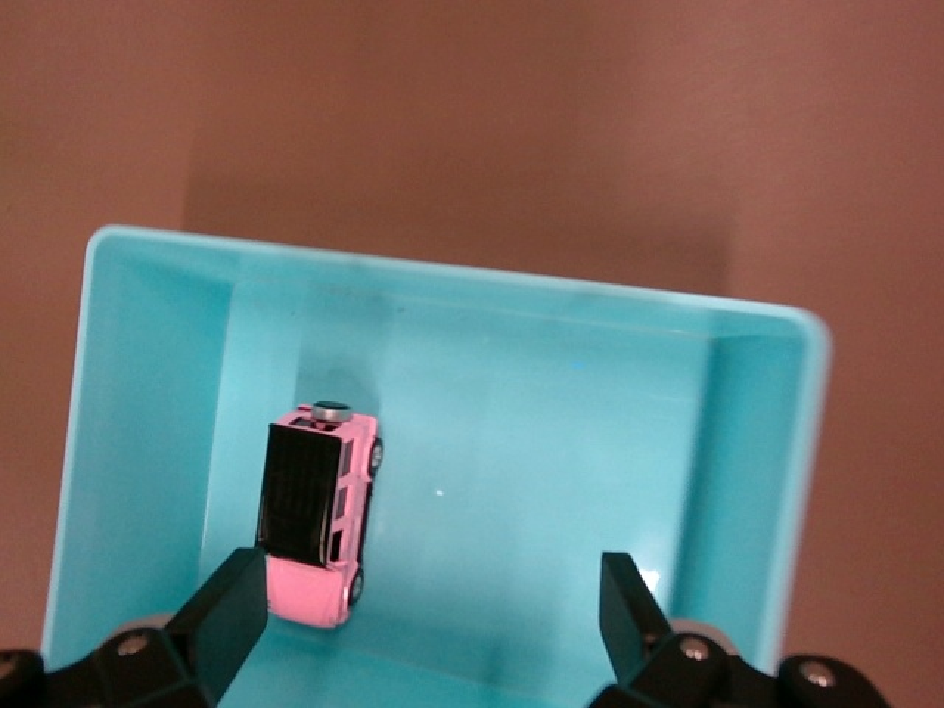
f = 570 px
For the fingertips to be even with the bin at x=767, y=428, the arm must advance 0.076 metres.
Aligning the claw with the bin at x=767, y=428 in the gripper's own frame takes 0.134 metres to the right and 0.021 metres up.
